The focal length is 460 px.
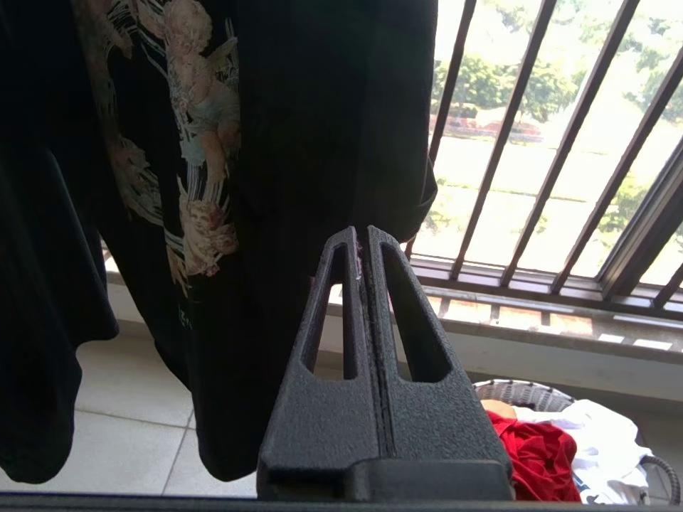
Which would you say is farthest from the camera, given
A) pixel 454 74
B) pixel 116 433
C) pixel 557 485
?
pixel 116 433

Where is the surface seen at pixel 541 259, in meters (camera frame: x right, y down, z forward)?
(0.499, 0.010, 1.183)

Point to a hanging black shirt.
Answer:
[262,142]

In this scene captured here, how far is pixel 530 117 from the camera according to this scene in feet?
3.034

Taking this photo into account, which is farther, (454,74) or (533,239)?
(533,239)

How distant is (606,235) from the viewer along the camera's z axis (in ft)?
3.699

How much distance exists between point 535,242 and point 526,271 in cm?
9.2

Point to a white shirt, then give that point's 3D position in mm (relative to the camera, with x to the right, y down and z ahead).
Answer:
(596, 441), at (457, 334, 846)

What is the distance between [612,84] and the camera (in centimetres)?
87.3

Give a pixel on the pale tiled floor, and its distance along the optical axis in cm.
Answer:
(141, 398), 120.3 cm

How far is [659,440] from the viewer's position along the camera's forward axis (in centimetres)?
125.5

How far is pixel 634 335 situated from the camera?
116.7 centimetres

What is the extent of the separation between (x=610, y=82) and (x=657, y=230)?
1.264ft

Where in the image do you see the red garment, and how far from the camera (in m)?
[539, 455], 0.757 m

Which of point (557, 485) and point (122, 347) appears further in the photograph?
point (122, 347)

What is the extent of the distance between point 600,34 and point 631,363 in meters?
0.804

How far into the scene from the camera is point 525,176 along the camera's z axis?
1016mm

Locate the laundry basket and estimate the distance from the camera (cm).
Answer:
(521, 391), 95.6 cm

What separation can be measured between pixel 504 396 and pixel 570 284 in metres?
0.411

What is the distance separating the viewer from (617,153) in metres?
0.965

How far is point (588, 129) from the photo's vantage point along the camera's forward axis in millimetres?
934

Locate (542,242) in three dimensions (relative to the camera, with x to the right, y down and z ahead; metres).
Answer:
(0.483, -0.034, 1.142)
